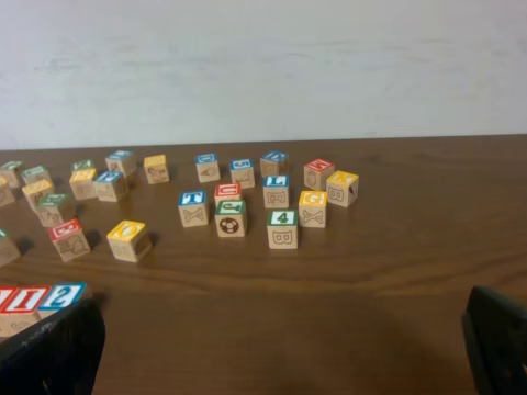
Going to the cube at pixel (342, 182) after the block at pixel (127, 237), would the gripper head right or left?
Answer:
right
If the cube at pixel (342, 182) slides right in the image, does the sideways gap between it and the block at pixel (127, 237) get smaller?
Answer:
no
